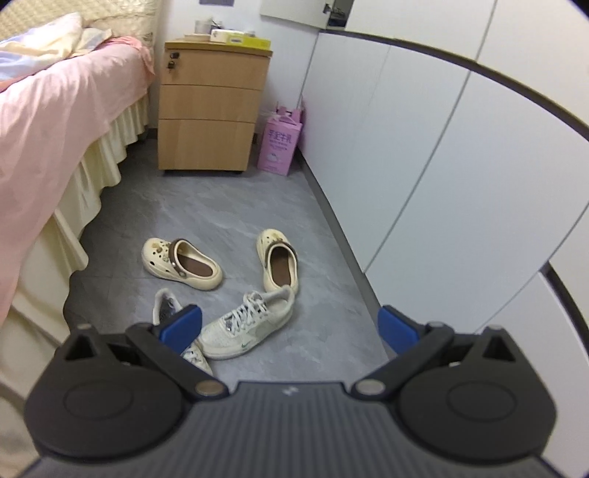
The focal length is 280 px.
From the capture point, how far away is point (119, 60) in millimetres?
628

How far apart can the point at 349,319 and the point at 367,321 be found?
0.060m

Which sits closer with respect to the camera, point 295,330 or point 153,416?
point 153,416

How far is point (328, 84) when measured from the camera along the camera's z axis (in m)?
1.052

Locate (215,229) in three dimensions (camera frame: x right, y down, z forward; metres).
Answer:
(-0.277, -0.049, 0.929)

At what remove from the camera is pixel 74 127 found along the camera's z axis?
0.433 m

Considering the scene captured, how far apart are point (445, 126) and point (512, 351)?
23.60 inches

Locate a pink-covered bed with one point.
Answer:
[55, 121]

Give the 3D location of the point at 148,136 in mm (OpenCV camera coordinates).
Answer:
(-810, -591, 1275)

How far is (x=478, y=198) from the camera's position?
17.65 inches

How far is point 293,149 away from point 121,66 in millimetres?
840

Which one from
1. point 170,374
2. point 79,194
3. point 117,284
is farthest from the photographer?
point 117,284

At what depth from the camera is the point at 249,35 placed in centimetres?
84.1

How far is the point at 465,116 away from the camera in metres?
0.452

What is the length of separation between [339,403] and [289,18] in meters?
1.542

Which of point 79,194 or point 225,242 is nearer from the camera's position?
point 79,194

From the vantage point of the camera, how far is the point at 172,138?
0.963 metres

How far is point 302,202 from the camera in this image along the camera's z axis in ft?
3.880
